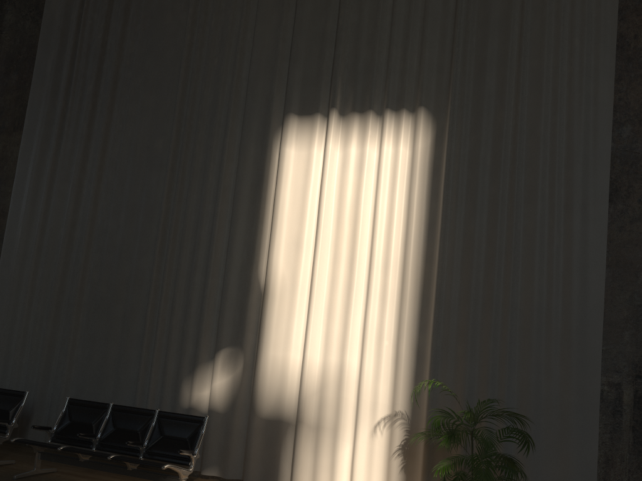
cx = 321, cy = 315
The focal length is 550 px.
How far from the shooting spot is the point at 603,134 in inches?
218

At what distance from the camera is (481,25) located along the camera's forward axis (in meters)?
6.07

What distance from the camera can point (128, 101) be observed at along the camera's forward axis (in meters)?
7.44

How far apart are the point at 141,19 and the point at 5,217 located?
3.46 metres

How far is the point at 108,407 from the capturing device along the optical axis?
607 centimetres

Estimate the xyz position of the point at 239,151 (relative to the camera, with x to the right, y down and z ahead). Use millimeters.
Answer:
(-1025, -2054, 6906)

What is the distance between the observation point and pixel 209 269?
668cm

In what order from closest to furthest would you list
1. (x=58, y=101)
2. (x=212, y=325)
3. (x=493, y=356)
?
(x=493, y=356) < (x=212, y=325) < (x=58, y=101)

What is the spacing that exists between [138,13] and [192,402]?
543 centimetres

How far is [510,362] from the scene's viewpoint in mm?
5513

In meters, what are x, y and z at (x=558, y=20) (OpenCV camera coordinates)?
(2.50, -3.10, 5.80)

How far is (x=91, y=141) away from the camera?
7.65 m

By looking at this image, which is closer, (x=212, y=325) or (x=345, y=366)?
(x=345, y=366)

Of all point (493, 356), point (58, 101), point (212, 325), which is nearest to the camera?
point (493, 356)

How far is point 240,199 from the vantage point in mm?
6695

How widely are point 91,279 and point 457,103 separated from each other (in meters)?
5.07

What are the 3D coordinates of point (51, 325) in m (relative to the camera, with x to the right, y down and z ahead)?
(-3.59, 0.15, 7.33)

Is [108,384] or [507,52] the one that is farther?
[108,384]

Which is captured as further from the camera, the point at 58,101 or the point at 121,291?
the point at 58,101

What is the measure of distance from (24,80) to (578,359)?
8608 millimetres

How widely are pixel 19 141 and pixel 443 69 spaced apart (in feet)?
20.4

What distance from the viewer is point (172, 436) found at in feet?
18.7

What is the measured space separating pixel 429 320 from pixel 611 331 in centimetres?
177
